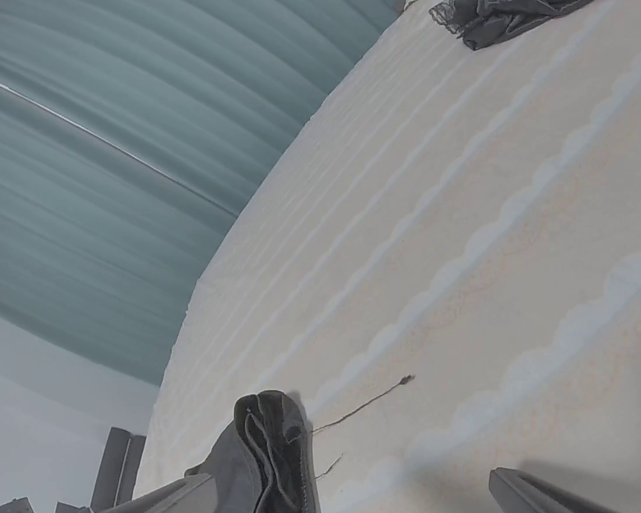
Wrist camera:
Which is closer: the surface at (x=377, y=304), the surface at (x=608, y=316)? The surface at (x=608, y=316).
Find out if the surface at (x=304, y=312) is farther than 60 cm from the camera
True or false? False.
Under 8 cm from the camera, the surface at (x=462, y=303)? True or false? False.
Tell me whether the surface at (x=141, y=250) is closer to the camera than the surface at (x=227, y=115). True or false? False.
How far away does the surface at (x=328, y=59) sit from the point where this was shot? 138.0 cm.
